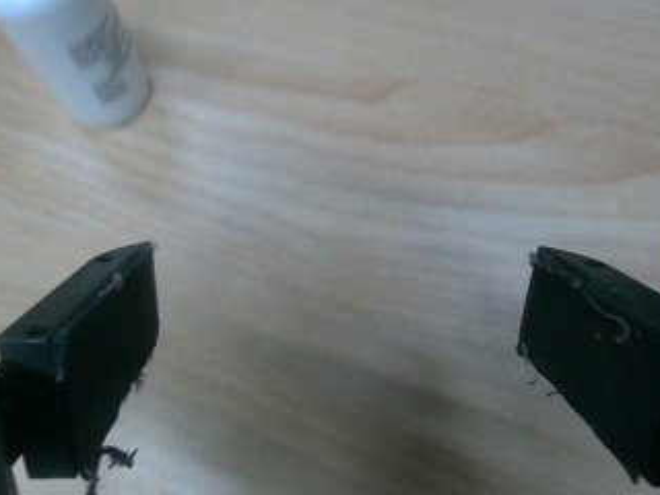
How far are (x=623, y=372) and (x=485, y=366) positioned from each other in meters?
0.055

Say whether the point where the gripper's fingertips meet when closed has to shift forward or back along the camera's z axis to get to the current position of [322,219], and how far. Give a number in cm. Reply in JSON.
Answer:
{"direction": "forward", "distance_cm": 2.7}

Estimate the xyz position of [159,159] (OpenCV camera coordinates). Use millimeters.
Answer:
(-57, -29, 145)

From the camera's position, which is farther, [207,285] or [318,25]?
[318,25]

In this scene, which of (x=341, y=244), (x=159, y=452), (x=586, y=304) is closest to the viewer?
(x=586, y=304)

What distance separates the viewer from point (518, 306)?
13.3 cm

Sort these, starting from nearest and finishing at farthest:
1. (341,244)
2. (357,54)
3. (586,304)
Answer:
(586,304) → (341,244) → (357,54)

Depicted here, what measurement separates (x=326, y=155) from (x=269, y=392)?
7.6 cm

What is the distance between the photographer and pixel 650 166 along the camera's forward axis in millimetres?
152

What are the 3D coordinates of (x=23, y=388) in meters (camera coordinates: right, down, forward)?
(-0.043, 0.020, 0.059)

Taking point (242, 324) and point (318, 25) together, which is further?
point (318, 25)

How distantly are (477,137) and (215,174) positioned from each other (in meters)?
0.088

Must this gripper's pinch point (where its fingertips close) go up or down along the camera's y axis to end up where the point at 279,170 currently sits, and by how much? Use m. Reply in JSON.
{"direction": "up", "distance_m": 0.032}

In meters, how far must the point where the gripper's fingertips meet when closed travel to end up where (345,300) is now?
0.021

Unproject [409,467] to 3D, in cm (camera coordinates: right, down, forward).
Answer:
(2.0, 5.6, 11.7)

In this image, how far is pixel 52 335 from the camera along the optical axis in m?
0.058

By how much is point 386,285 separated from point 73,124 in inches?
4.72

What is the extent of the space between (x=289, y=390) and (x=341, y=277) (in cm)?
3.6

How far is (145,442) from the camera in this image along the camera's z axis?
0.115m

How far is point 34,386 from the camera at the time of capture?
0.059 m

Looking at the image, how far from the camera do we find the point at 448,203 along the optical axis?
0.144 metres

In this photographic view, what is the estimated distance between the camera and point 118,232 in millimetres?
136

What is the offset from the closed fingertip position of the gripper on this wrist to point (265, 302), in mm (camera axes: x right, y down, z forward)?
(-19, 10, 17)

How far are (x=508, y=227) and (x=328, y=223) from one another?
0.055 m

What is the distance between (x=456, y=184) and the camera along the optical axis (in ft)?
0.480

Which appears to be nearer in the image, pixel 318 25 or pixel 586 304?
pixel 586 304

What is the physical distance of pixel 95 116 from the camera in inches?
5.63
